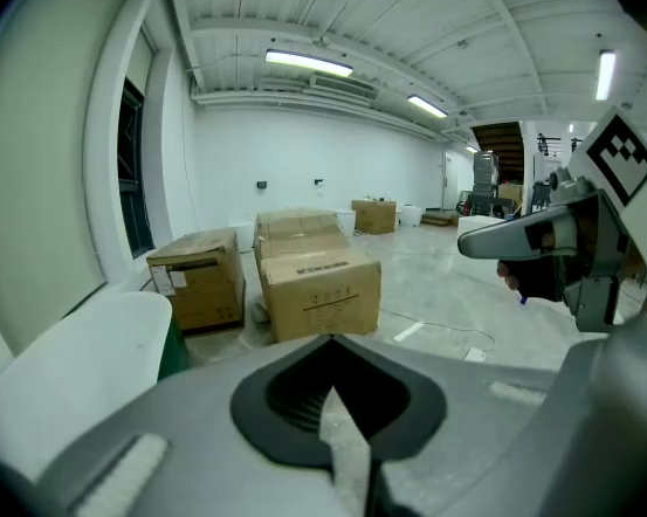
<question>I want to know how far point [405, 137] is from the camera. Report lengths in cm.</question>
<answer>351.8 centimeters</answer>
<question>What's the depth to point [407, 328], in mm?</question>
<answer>965 millimeters</answer>
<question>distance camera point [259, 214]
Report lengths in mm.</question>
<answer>1145 millimeters</answer>
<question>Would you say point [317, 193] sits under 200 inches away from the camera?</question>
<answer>Yes</answer>
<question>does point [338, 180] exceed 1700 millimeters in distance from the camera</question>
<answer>Yes</answer>
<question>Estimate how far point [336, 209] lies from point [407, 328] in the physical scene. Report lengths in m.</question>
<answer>2.627 meters</answer>
